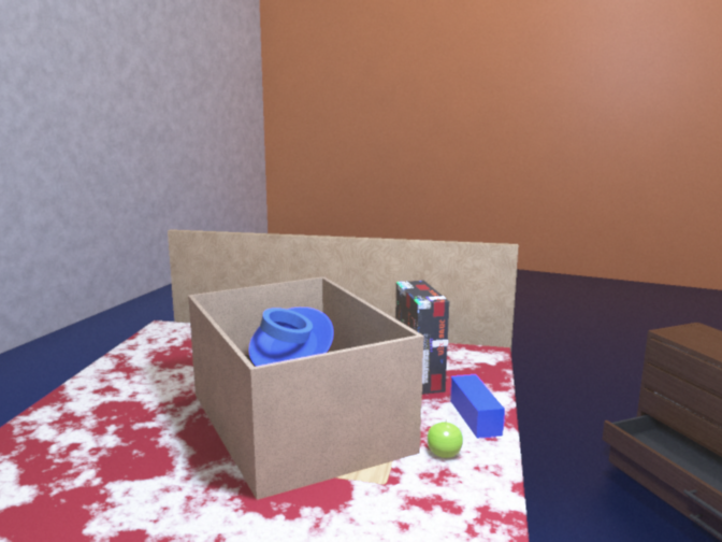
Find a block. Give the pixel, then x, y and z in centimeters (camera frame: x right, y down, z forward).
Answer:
(477, 407), at (21.3, 24.9, 118.1)

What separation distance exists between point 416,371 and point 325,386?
16.9 centimetres

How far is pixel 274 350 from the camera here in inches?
49.34

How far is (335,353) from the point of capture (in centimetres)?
99.8

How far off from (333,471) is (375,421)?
0.350ft

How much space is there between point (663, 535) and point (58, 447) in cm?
168.1

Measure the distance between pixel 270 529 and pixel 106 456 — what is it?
36.4 cm

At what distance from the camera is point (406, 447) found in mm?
1112

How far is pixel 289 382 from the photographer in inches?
38.26

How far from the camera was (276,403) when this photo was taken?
970 mm

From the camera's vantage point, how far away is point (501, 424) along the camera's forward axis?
3.885ft

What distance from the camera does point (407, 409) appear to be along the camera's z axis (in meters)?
1.093

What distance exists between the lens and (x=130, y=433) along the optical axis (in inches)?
46.56

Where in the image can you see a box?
(430, 323)

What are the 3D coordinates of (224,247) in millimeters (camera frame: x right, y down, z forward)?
(-393, -66, 1827)

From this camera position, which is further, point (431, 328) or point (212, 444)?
point (431, 328)

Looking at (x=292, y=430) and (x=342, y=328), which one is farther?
(x=342, y=328)

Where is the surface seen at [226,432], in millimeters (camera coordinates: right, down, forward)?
(-239, 286, 1126)

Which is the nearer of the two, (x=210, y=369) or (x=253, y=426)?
(x=253, y=426)
